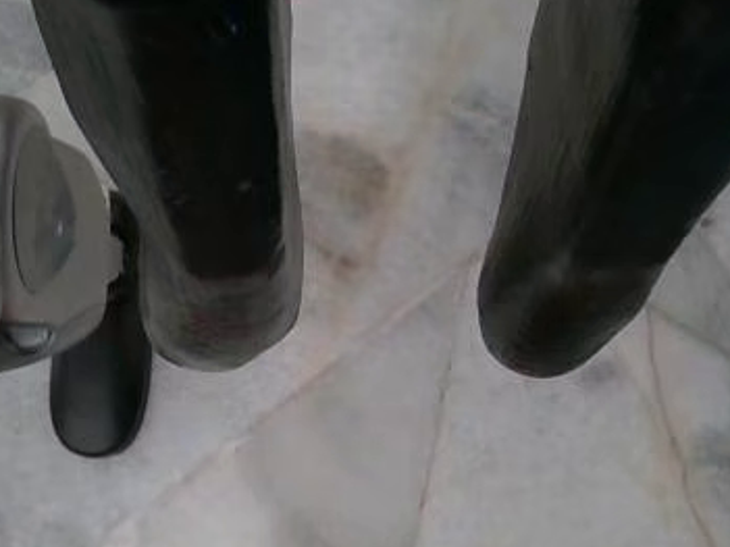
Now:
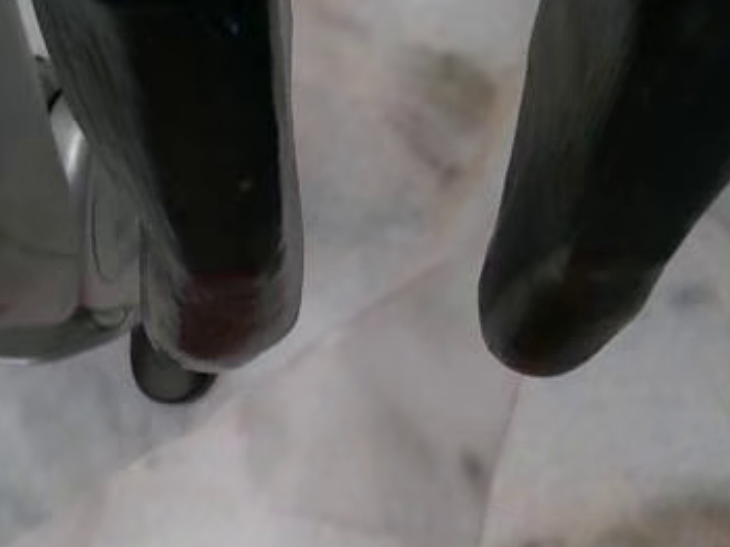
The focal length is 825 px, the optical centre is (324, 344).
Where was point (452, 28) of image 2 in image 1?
[337, 110]
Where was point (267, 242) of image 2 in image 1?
on the gripper
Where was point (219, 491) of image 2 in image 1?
out of view
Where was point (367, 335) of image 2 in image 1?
[265, 442]
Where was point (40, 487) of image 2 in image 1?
out of view
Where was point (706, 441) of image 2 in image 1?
[625, 524]
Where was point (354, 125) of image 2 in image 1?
hidden
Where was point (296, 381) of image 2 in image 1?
[194, 496]
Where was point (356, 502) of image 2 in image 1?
out of view
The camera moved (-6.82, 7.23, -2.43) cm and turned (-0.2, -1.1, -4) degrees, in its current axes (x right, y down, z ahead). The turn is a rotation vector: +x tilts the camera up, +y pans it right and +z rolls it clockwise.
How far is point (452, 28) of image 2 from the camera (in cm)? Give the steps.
In image 1: (337, 110)
Lens distortion: small
Corrected for the turn = (337, 110) rotated by (0.2, 1.1, 4) degrees = (369, 109)
Disparity in x = 369 - 452 = -83 px
Pixels from centre = 369 - 324 = 45 px
Depth = (focal length * move right - pixels from centre * move ahead) / disparity = (825 * (-6.82) - 45 * (-2.43)) / (-83) = (-5626.5 - (-109.35)) / (-83) = -5517.15 / (-83) = 66.5 cm
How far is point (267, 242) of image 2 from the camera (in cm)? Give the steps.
In image 1: it moves with the camera, so can't triangulate
Depth by eye: about 7.3 cm
